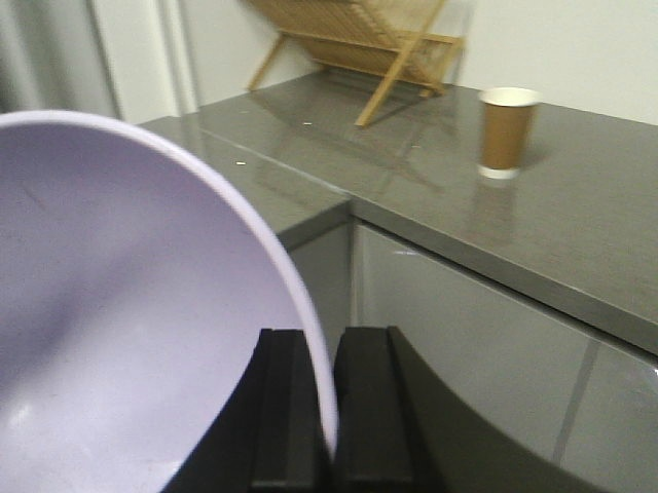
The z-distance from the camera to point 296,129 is 1101 millimeters.
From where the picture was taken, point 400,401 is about 92 millimeters away.
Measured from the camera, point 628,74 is 1050 millimeters away.
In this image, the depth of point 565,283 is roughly 609 millimeters.
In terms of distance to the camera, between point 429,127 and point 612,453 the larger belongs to point 429,127.
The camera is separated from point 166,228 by 148 millimeters.
